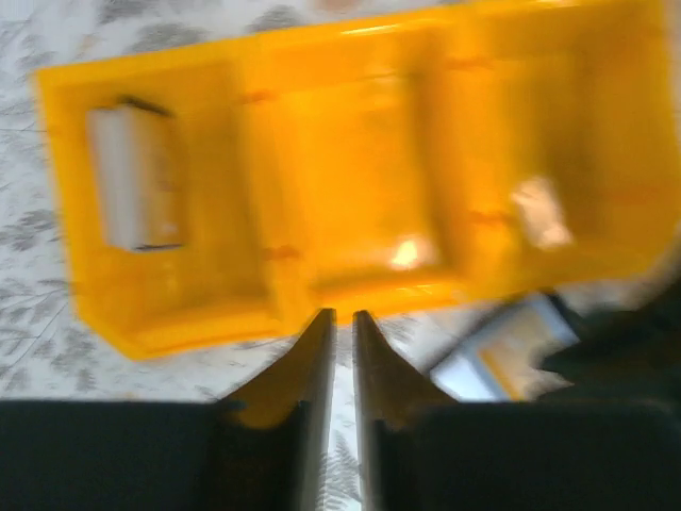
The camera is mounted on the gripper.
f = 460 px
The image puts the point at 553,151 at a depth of 13 inches.
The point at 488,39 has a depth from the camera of 11 inches.
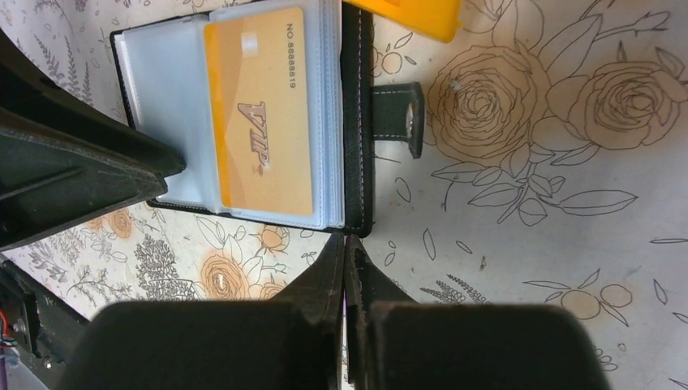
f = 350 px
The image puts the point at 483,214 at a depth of 5 inches.
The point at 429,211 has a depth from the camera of 6 inches.
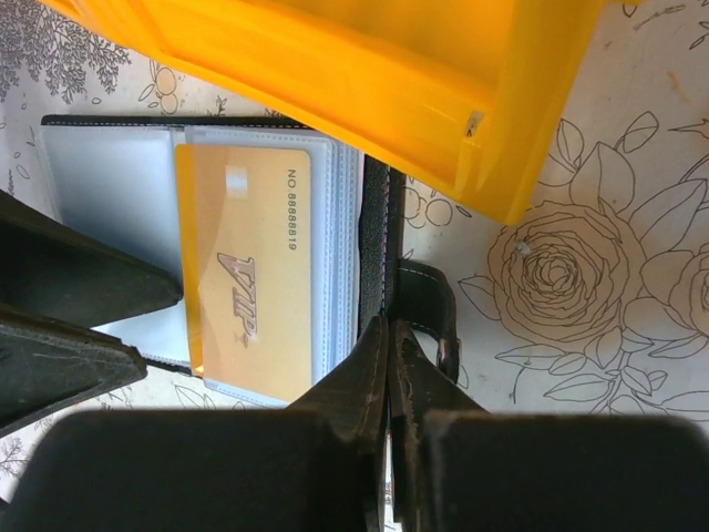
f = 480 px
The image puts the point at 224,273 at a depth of 7 inches.
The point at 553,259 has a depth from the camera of 5 inches.
